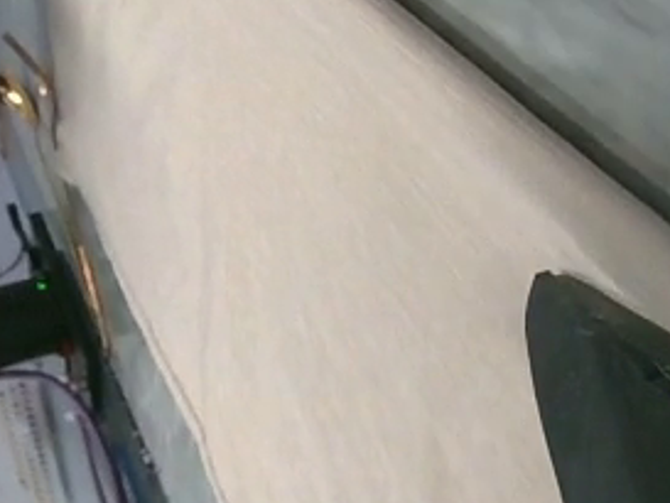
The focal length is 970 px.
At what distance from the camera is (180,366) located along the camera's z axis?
422mm

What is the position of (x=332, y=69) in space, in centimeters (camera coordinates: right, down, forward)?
(-0.1, -3.9, 20.2)

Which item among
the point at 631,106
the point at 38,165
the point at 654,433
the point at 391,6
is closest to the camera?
the point at 654,433

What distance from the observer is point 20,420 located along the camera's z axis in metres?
1.154

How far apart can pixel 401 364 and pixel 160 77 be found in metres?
0.170

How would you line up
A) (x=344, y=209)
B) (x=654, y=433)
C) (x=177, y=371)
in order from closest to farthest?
(x=654, y=433)
(x=344, y=209)
(x=177, y=371)

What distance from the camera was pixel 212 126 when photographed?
0.295m

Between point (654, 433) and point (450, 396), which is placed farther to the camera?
point (450, 396)

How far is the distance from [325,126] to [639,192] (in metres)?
0.097

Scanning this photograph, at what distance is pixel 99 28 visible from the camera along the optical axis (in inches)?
16.43

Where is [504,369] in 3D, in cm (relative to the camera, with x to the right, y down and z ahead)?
(2.9, 2.0, 17.1)

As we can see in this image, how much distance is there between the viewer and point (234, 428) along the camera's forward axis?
0.357 m

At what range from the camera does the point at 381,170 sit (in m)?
0.195

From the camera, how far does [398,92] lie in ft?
0.584

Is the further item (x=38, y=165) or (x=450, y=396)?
(x=38, y=165)

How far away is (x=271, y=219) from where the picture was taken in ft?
0.872

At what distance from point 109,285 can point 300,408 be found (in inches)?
11.95

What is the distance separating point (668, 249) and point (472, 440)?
76 mm

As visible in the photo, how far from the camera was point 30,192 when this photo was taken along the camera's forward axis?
831 millimetres

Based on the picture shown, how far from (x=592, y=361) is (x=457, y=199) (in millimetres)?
51

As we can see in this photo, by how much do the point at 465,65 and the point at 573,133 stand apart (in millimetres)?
27

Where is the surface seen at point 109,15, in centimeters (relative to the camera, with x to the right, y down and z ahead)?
(-9.3, -9.7, 38.9)

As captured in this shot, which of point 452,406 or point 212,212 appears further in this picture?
point 212,212
